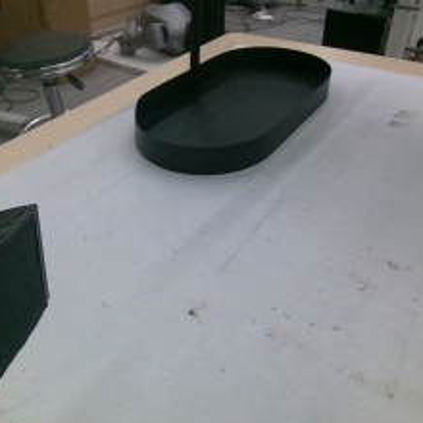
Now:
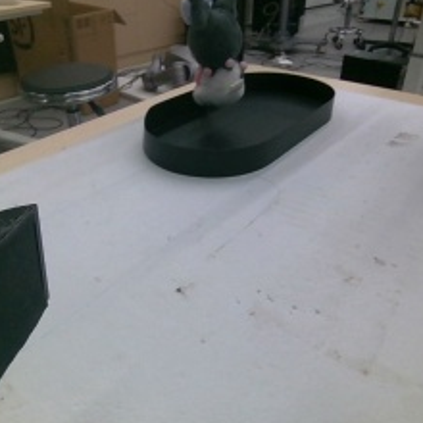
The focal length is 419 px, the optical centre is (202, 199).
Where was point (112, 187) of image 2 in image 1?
[108, 192]
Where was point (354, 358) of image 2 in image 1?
[378, 380]
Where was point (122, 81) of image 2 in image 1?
[97, 46]
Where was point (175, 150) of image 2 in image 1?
[172, 148]
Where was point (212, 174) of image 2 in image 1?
[212, 171]
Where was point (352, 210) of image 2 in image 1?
[360, 206]
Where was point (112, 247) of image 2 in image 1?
[116, 264]
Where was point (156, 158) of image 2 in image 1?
[151, 156]
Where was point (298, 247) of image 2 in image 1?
[309, 253]
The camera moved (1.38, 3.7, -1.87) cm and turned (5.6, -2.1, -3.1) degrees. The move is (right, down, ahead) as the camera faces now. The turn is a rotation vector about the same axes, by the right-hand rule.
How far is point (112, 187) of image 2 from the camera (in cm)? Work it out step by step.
In image 1: (108, 192)
Lens distortion: small
Without the rotation = (108, 192) rotated by (-5.6, 2.1, 3.1) degrees = (123, 228)
Shift in y = 228 - 187 = 41 px
Pixels from centre = 228 - 199 = 29 px
Depth = (focal length * move down - pixels from centre * move ahead) / shift = (419 * 3.7 - 29 * (-1.87)) / 41 = (1550.3 - (-54.23)) / 41 = 1604.53 / 41 = 39.1 cm
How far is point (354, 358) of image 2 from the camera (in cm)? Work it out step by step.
In image 1: (378, 380)
Lens distortion: small
Without the rotation = (378, 380) rotated by (-5.6, 2.1, 3.1) degrees = (394, 445)
Shift in y = 445 - 358 = 87 px
Pixels from centre = 445 - 199 = 246 px
Depth = (focal length * move down - pixels from centre * move ahead) / shift = (419 * 3.7 - 246 * (-1.87)) / 87 = (1550.3 - (-460.02)) / 87 = 2010.32 / 87 = 23.1 cm
